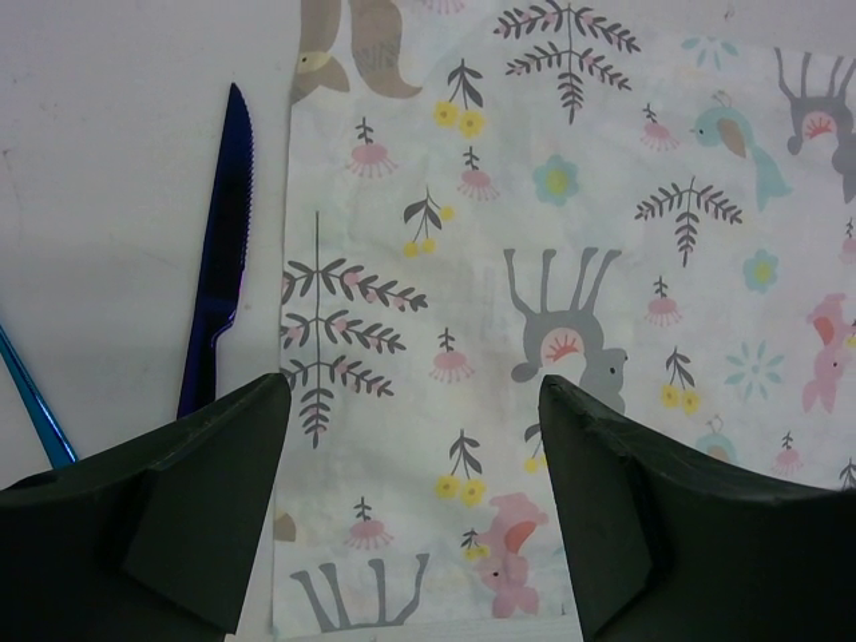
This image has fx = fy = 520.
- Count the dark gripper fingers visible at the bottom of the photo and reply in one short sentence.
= There are two dark gripper fingers visible.
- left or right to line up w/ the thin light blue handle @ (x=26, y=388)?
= left
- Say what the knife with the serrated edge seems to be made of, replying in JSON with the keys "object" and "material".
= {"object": "knife", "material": "metal"}
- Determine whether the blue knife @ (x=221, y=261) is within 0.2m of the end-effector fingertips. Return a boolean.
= true
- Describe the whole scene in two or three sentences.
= A white patterned cloth printed with animals, flowers and leafy sprigs lies on a pale surface. To its left are a shiny dark blue knife and part of a thin teal object at the edge of the view. Two dark gripper fingers reach in from the bottom corners.
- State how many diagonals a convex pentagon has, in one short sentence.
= A convex pentagon has five diagonals.
